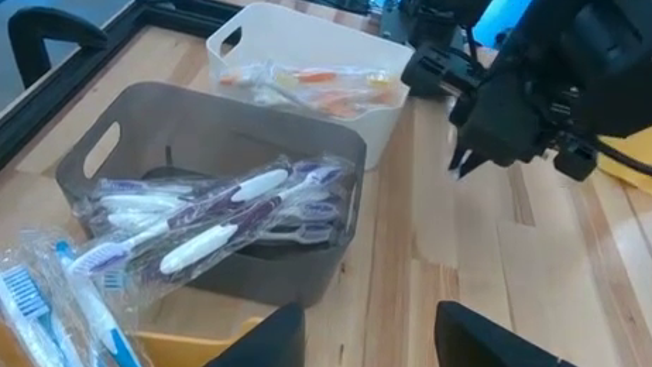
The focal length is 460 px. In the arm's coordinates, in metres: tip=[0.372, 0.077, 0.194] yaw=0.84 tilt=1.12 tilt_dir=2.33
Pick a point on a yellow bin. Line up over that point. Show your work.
Yellow bin: at (0, 345)
Going straight down, the gripper lands: below the picture
Gap right in the picture ~ -0.158 m
Gap up in the picture ~ 0.057 m
Picture right, in the arm's axes = (cos(yaw), sin(yaw)) = (cos(0.84), sin(0.84)) = (0.667, 0.745)
Picture up, in the arm's axes = (-sin(yaw), cos(yaw)) = (-0.745, 0.667)
Move = gap right * picture right + gap up * picture up = -0.158 * (0.667, 0.745) + 0.057 * (-0.745, 0.667) = (-0.148, -0.080) m
Target = tip + move = (0.372, 0.077) + (-0.148, -0.080) = (0.224, -0.003) m
Length of the move = sqrt((-0.148)**2 + (-0.080)**2) = 0.168 m
Lined up before the move (within 0.02 m)? 0.168 >= 0.02, so no
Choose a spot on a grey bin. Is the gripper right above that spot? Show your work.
Grey bin: at (234, 139)
Going straight down, the gripper lands: below the picture
Gap right in the picture ~ -0.076 m
Gap up in the picture ~ 0.272 m
Picture right, in the arm's axes = (cos(yaw), sin(yaw)) = (cos(0.84), sin(0.84)) = (0.667, 0.745)
Picture up, in the arm's axes = (-sin(yaw), cos(yaw)) = (-0.745, 0.667)
Move = gap right * picture right + gap up * picture up = -0.076 * (0.667, 0.745) + 0.272 * (-0.745, 0.667) = (-0.253, 0.125) m
Target = tip + move = (0.372, 0.077) + (-0.253, 0.125) = (0.119, 0.202) m
Length of the move = sqrt((-0.253)**2 + 0.125**2) = 0.282 m
Lined up (within 0.02 m)? 0.282 >= 0.02, so no
